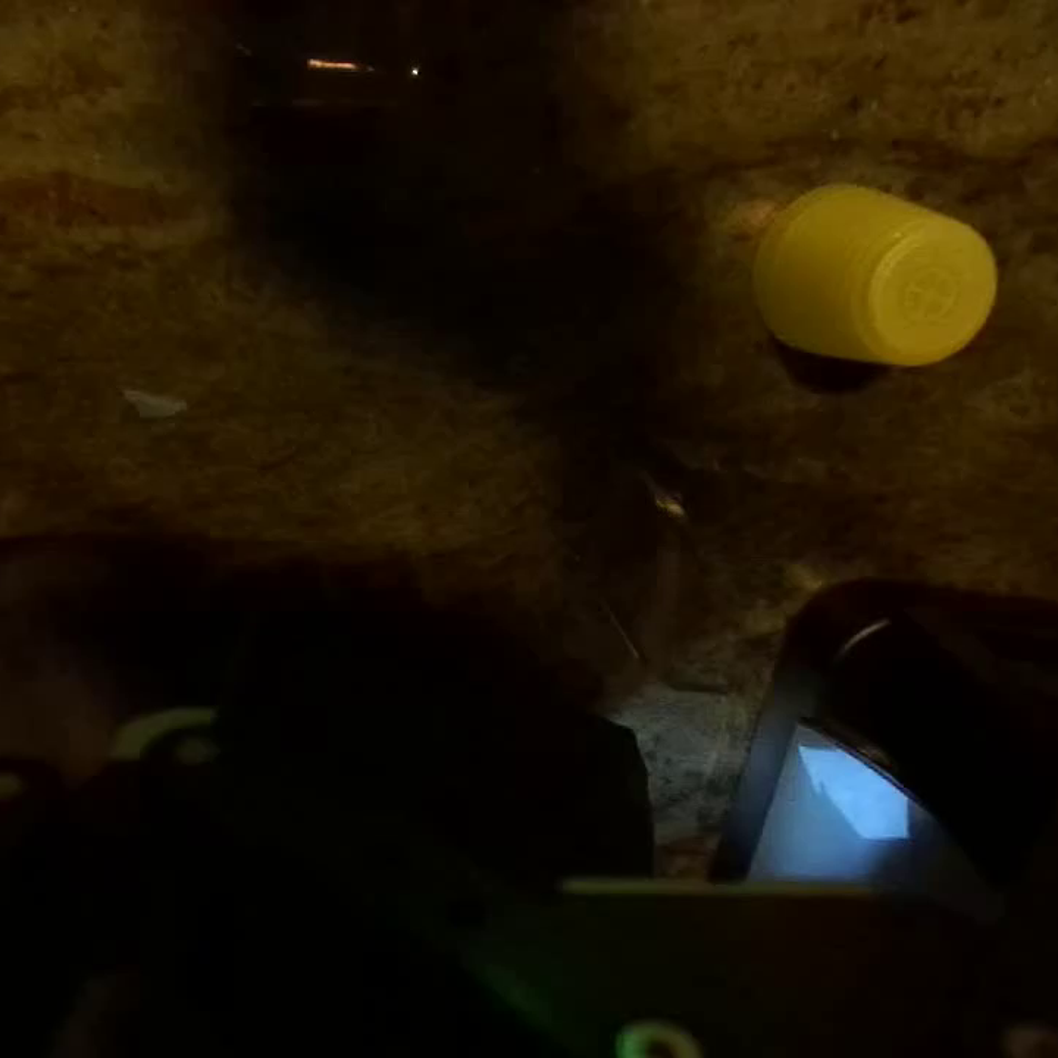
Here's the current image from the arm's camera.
length estimate for the pale yellow-green cup:
0.10 m
grip width for the pale yellow-green cup:
0.07 m
depth reading for the pale yellow-green cup:
0.42 m
